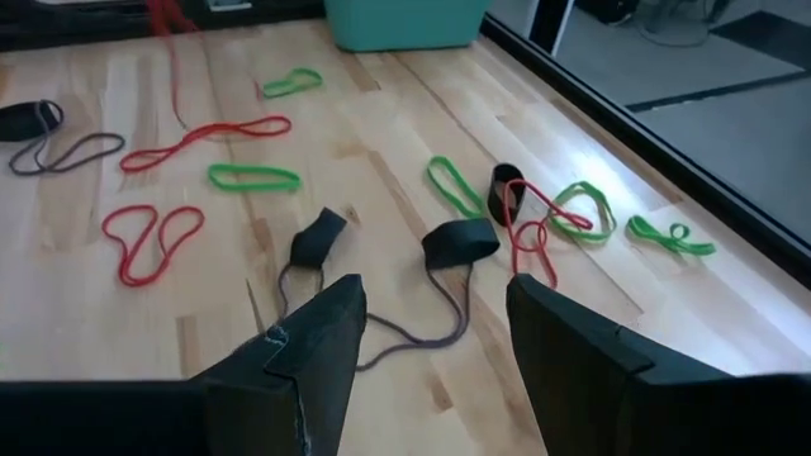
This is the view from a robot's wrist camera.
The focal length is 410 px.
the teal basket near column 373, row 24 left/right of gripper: left
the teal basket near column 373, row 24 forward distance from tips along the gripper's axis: 41 centimetres
